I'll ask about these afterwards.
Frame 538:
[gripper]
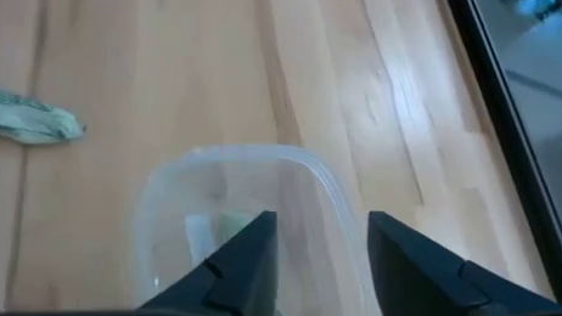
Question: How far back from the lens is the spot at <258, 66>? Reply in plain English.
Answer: The distance from the camera to the spot at <258, 66> is 24.3 centimetres.

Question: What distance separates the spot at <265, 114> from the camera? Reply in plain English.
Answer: The spot at <265, 114> lies at roughly 23.1 centimetres from the camera.

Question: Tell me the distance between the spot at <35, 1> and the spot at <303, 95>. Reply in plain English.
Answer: The segment joining the spot at <35, 1> and the spot at <303, 95> has a length of 14.8 centimetres.

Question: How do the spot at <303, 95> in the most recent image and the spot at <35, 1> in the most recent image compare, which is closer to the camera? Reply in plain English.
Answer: For the spot at <303, 95> in the most recent image versus the spot at <35, 1> in the most recent image, closer to the camera is the spot at <35, 1> in the most recent image.

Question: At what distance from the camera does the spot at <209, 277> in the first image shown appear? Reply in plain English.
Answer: The camera is separated from the spot at <209, 277> in the first image shown by 6.9 centimetres.

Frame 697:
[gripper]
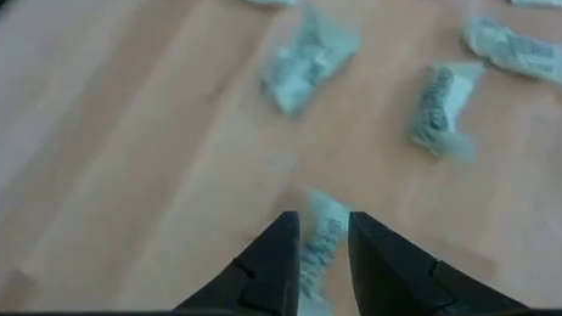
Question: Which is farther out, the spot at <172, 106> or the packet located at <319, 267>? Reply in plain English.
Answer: Between the spot at <172, 106> and the packet located at <319, 267>, the more distant from the lens is the spot at <172, 106>.

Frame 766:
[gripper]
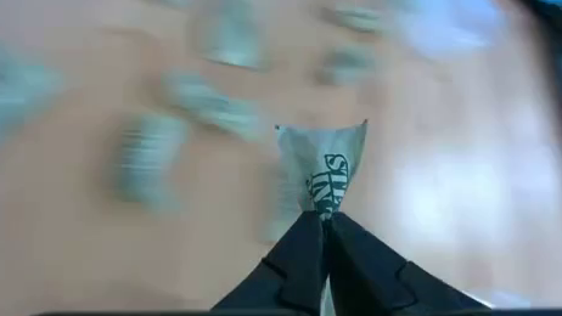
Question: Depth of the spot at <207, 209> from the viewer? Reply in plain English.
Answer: The camera is separated from the spot at <207, 209> by 20.0 centimetres.

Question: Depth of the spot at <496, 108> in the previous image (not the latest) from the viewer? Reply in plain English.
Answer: Relative to the camera, the spot at <496, 108> in the previous image (not the latest) sits at a depth of 17.8 centimetres.

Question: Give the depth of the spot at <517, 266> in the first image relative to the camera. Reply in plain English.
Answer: Relative to the camera, the spot at <517, 266> in the first image sits at a depth of 29.0 centimetres.

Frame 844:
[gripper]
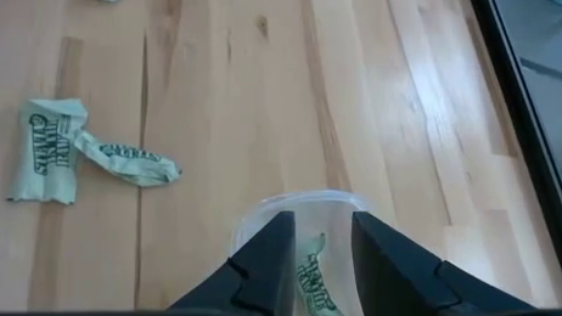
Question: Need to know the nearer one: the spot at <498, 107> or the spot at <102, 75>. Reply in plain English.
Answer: Of the spot at <498, 107> and the spot at <102, 75>, nearest the camera position is the spot at <102, 75>.

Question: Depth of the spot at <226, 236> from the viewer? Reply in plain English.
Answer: The depth of the spot at <226, 236> is 22.2 centimetres.

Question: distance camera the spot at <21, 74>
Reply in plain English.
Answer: The spot at <21, 74> appears at a camera distance of 20.9 centimetres.

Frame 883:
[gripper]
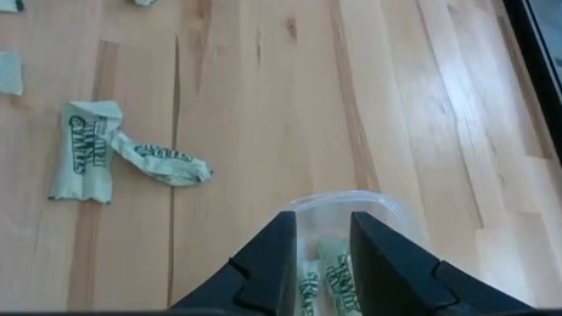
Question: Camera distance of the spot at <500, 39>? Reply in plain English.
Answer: Measured from the camera, the spot at <500, 39> is 40.9 centimetres away.

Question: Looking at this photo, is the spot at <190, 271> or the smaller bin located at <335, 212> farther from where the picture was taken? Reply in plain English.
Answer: Ranking the spot at <190, 271> and the smaller bin located at <335, 212> by depth, the farther comes out as the smaller bin located at <335, 212>.

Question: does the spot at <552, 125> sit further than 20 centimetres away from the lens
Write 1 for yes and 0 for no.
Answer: 1

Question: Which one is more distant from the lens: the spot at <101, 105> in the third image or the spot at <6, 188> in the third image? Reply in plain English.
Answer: Comparing how far the spot at <101, 105> in the third image and the spot at <6, 188> in the third image are from the camera, the farther is the spot at <101, 105> in the third image.

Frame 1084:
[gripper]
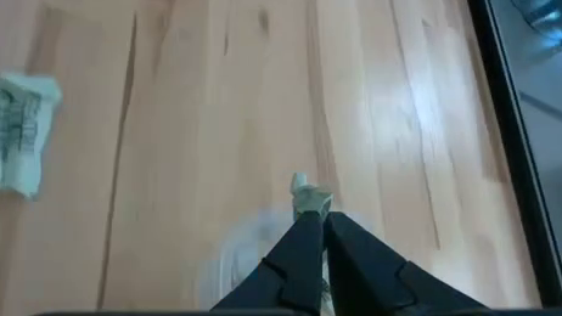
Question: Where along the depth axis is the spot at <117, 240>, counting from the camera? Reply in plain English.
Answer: Relative to the camera, the spot at <117, 240> sits at a depth of 18.2 centimetres.

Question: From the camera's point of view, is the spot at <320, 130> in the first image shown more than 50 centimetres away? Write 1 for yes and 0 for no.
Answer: 0

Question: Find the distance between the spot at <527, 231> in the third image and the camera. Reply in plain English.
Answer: The spot at <527, 231> in the third image lies at roughly 35.7 centimetres from the camera.

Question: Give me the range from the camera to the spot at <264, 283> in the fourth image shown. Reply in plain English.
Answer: Along the camera's viewing axis, the spot at <264, 283> in the fourth image shown is 6.7 centimetres out.

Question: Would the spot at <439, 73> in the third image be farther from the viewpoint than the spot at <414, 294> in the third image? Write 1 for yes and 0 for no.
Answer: 1

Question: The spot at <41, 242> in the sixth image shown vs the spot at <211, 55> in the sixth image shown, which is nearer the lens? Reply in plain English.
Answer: Comparing how far the spot at <41, 242> in the sixth image shown and the spot at <211, 55> in the sixth image shown are from the camera, the nearer is the spot at <41, 242> in the sixth image shown.

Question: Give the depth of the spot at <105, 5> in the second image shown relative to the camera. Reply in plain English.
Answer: The distance between the lens and the spot at <105, 5> in the second image shown is 21.7 centimetres.

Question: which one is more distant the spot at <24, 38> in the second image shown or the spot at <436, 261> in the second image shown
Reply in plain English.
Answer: In terms of distance to the camera, between the spot at <24, 38> in the second image shown and the spot at <436, 261> in the second image shown the larger belongs to the spot at <24, 38> in the second image shown.

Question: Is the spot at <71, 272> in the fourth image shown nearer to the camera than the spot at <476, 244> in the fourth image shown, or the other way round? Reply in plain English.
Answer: Of the two, the spot at <476, 244> in the fourth image shown and the spot at <71, 272> in the fourth image shown, the one nearest the camera is the spot at <71, 272> in the fourth image shown.

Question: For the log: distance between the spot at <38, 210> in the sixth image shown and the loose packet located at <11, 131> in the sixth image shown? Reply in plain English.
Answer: The distance of the spot at <38, 210> in the sixth image shown from the loose packet located at <11, 131> in the sixth image shown is about 3.5 centimetres.

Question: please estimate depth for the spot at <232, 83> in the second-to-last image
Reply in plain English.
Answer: The camera's distance to the spot at <232, 83> in the second-to-last image comes out to 25.8 centimetres.

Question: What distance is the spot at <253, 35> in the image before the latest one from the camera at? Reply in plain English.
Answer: The z-distance from the camera to the spot at <253, 35> in the image before the latest one is 28.0 centimetres.

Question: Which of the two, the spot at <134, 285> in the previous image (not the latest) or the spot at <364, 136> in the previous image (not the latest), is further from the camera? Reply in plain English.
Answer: Of the spot at <134, 285> in the previous image (not the latest) and the spot at <364, 136> in the previous image (not the latest), the one sitting further away is the spot at <364, 136> in the previous image (not the latest).

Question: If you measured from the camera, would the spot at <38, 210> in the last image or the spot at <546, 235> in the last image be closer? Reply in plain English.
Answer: Measured from the camera, the closer of the spot at <38, 210> in the last image and the spot at <546, 235> in the last image is the spot at <38, 210> in the last image.

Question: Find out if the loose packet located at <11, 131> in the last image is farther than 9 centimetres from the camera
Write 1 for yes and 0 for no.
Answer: 1

